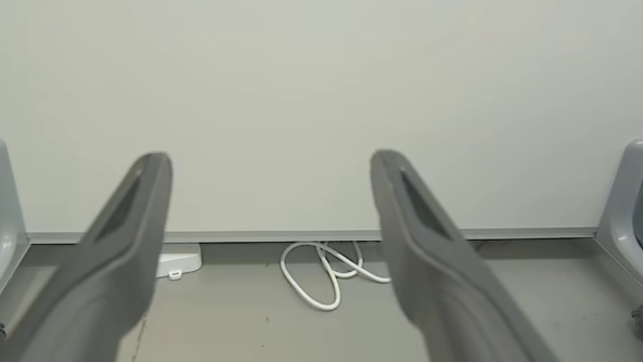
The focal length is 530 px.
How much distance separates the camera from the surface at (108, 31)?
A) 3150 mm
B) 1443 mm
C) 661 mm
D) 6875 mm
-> C) 661 mm
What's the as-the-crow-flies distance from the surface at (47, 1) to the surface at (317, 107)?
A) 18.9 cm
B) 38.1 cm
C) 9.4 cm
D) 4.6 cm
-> B) 38.1 cm
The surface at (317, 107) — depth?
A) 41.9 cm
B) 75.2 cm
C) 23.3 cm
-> B) 75.2 cm
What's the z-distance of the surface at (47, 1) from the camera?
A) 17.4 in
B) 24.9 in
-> B) 24.9 in
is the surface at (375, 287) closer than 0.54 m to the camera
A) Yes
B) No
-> B) No
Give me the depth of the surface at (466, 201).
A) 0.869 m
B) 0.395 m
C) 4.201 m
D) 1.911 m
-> A) 0.869 m
